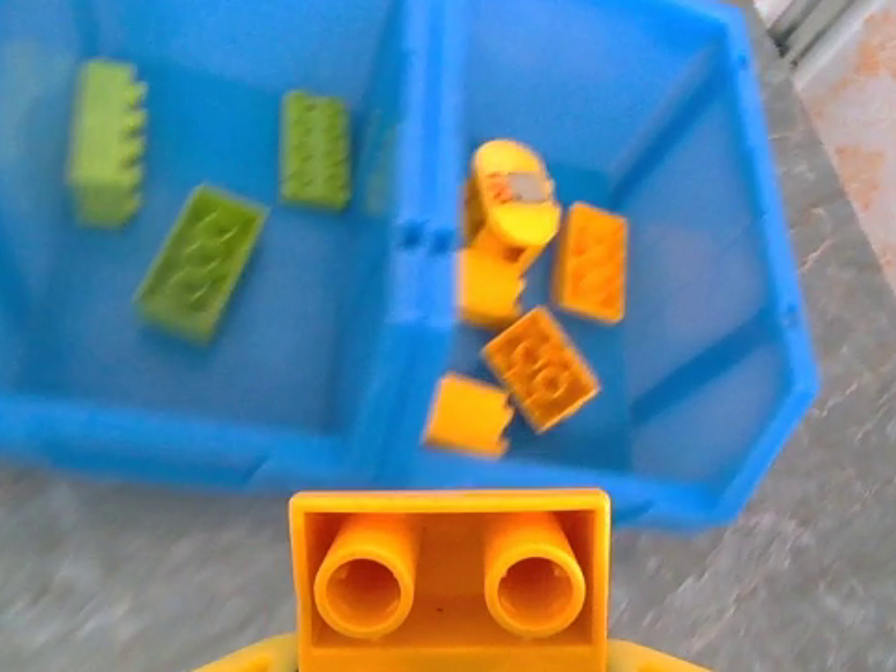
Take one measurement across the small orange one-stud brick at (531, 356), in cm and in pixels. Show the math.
Actual size ≈ 5.0 cm
Edges: (510, 325), (572, 413)
Size in the image = √((572 - 510)² + (413 - 325)²) = 108 px
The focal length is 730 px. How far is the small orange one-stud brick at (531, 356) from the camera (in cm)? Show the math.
Distance from the camera = focal length × actual size / size in the image = 730 × 5.0 / 108 = 33.8 cm
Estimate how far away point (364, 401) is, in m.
0.245
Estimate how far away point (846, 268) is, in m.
0.476
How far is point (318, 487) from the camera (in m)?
0.269
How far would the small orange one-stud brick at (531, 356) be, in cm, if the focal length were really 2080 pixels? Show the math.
Distance from the camera = focal length × actual size / size in the image = 2080 × 5.0 / 108 = 96.3 cm
